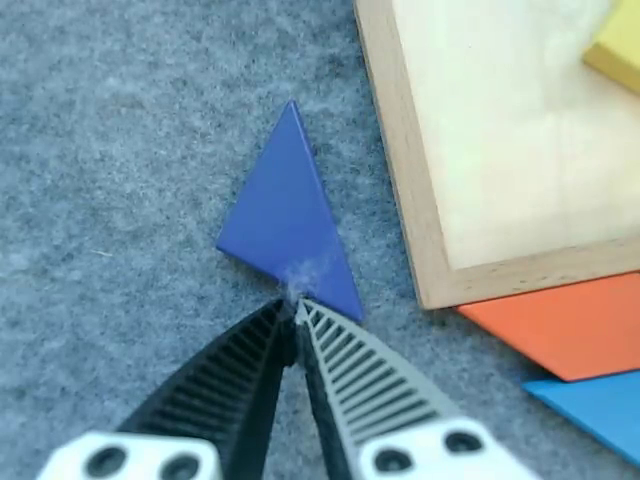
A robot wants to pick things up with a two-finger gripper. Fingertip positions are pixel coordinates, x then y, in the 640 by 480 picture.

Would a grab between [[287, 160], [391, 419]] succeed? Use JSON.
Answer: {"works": false, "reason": "finger_hits_object"}

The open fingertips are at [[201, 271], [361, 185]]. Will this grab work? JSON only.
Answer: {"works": true}

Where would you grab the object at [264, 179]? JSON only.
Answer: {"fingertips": [[184, 253], [369, 192]]}

